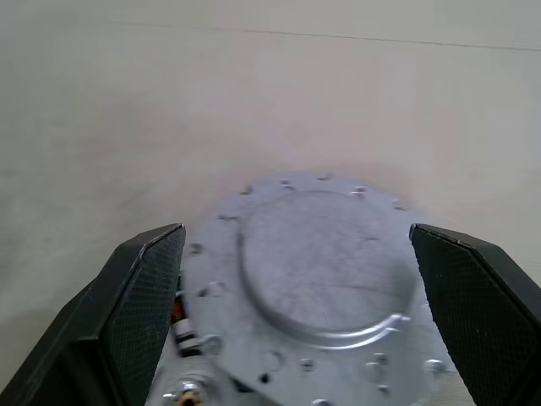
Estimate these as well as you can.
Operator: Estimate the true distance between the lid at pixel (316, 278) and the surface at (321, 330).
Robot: The distance is about 1.6 centimeters.
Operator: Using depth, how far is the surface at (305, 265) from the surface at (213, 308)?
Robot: Roughly 3.1 centimeters.
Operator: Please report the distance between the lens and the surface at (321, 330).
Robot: Maybe 9.0 centimeters.
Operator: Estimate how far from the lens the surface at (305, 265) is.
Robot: I'd say 10.3 centimeters.
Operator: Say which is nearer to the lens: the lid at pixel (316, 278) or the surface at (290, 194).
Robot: The lid at pixel (316, 278) is closest.
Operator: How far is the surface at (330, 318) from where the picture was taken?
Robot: Estimated at 9.2 centimeters.
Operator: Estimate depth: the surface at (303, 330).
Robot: I'd say 9.0 centimeters.
